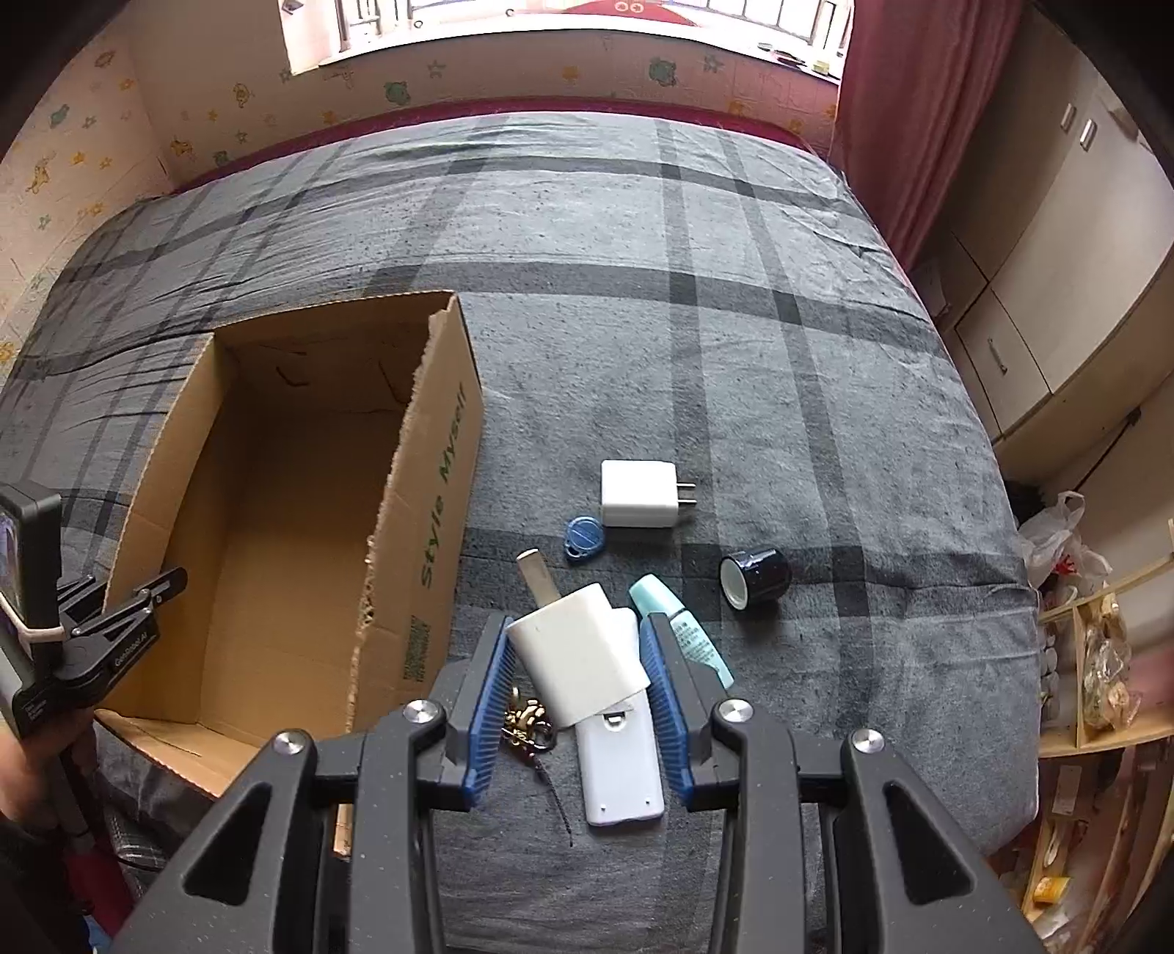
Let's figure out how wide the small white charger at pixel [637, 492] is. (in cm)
5.3 cm.
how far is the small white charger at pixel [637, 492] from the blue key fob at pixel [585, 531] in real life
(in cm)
4.4 cm.
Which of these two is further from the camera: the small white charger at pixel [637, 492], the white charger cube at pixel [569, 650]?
The small white charger.
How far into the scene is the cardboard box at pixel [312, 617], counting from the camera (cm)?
27.3 cm.
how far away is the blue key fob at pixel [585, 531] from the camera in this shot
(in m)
0.304 m.
